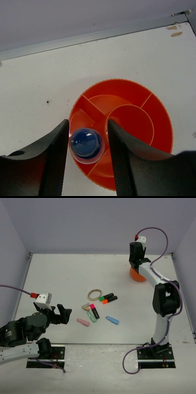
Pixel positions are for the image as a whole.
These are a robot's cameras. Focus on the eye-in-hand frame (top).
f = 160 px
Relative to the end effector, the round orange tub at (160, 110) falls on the right.
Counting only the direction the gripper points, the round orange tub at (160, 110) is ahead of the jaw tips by 6 cm.
